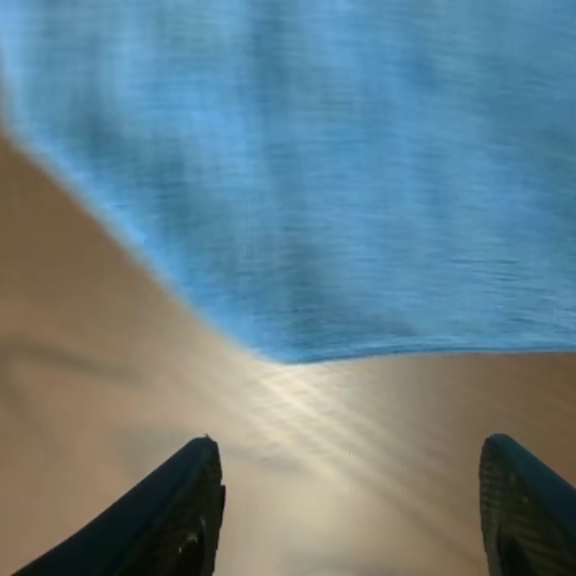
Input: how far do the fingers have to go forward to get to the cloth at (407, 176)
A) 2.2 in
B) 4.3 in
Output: B)
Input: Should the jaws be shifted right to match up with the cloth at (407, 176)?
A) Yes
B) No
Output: A)
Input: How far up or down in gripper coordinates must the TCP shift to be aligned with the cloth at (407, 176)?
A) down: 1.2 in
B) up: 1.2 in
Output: B)
